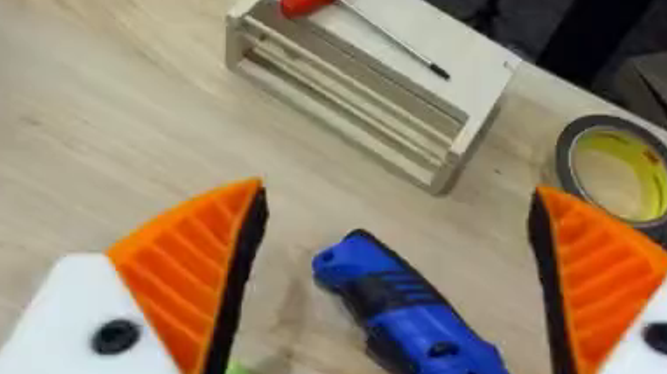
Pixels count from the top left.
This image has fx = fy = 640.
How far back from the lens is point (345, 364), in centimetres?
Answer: ~37.8 cm
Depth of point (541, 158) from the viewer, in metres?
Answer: ~0.480 m
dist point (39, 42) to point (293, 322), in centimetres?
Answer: ~26.5 cm
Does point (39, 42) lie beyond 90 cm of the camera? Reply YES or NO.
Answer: NO
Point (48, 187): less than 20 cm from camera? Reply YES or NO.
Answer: NO
